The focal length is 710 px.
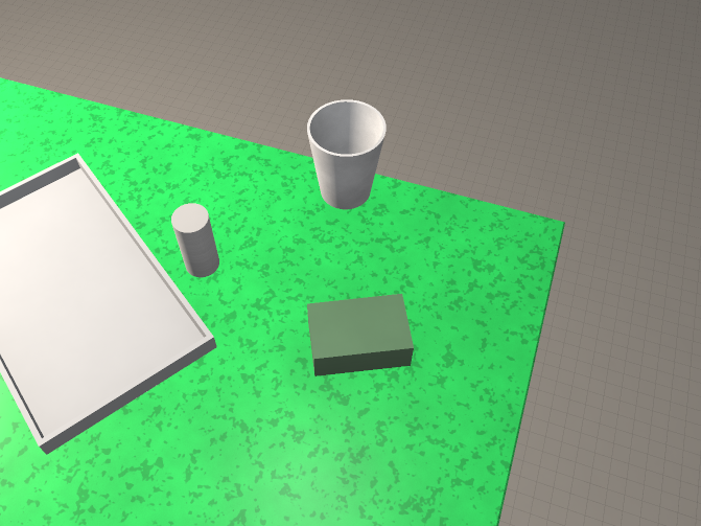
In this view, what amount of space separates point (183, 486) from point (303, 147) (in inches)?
58.84

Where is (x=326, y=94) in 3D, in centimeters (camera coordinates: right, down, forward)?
(-7.3, -51.0, 214.7)

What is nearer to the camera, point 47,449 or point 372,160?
point 47,449

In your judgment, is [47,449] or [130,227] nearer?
[47,449]

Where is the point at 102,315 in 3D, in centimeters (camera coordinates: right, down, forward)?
(-25.6, 5.4, 71.8)

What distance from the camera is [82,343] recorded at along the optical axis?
0.699 meters

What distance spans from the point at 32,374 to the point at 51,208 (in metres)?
0.211

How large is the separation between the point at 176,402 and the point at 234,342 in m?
0.082

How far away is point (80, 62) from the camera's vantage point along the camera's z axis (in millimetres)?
2224

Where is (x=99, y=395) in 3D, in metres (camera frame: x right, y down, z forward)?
(-0.241, 0.128, 0.668)

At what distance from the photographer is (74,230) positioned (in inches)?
30.67

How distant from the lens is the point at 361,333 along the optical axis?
2.208 feet

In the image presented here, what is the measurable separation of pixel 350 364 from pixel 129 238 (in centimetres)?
29.2

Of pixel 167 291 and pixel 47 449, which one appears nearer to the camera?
pixel 47 449

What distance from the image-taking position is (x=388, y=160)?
6.555 feet

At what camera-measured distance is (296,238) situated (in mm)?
780

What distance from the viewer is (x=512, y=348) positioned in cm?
70.9

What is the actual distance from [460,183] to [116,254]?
1.330m

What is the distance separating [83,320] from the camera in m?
0.714

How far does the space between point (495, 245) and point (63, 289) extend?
466mm

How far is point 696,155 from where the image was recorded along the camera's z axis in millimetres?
2020
